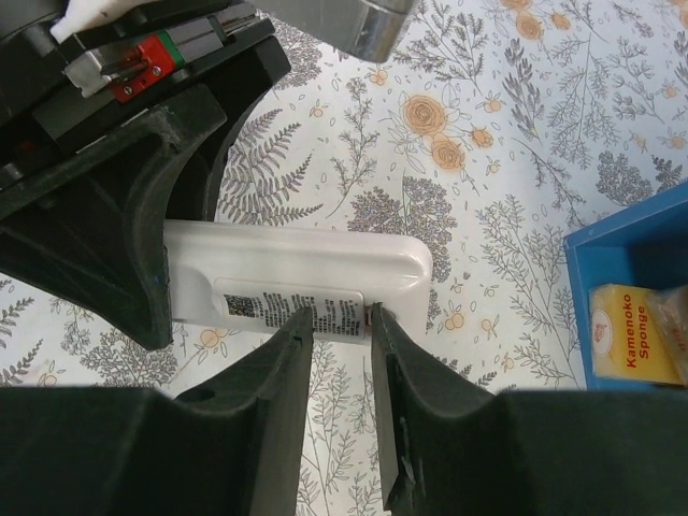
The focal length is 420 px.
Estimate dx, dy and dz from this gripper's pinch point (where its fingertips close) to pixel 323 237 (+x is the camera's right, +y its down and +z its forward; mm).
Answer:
(-6, -28, 2)

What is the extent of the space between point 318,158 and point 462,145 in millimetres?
128

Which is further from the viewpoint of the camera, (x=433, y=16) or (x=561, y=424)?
(x=433, y=16)

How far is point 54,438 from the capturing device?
0.103 ft

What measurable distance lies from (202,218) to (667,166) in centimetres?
44.2

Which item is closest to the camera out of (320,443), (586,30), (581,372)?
(320,443)

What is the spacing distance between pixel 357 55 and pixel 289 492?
0.292 feet

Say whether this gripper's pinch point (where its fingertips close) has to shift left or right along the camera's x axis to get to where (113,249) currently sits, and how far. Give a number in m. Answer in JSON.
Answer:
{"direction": "left", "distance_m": 0.074}

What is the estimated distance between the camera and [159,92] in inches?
3.80

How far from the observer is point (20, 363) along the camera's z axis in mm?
269

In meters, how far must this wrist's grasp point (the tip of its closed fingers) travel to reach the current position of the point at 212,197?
0.069

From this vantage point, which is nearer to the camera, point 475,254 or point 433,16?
point 475,254

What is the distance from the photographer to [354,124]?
35.3cm

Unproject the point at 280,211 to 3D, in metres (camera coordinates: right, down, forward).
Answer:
(-0.049, -0.039, 0.324)

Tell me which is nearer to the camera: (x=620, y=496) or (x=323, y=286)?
(x=620, y=496)

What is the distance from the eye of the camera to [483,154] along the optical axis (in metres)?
0.368

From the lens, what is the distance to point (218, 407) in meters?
0.066

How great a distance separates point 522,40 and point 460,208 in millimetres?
197

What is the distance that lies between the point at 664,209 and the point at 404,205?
17.4cm

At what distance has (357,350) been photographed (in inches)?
12.13

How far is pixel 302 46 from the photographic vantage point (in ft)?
1.191

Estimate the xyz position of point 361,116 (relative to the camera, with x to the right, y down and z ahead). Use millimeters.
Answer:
(15, -123, 356)

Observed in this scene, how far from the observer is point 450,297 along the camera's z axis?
33.0 centimetres

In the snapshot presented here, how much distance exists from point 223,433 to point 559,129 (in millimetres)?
428

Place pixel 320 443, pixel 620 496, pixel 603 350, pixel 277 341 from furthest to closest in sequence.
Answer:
1. pixel 603 350
2. pixel 320 443
3. pixel 277 341
4. pixel 620 496

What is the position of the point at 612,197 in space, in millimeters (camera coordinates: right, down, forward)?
(244, -60, 381)

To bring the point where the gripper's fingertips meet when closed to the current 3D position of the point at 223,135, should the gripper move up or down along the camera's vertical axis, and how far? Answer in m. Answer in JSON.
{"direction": "up", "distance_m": 0.062}
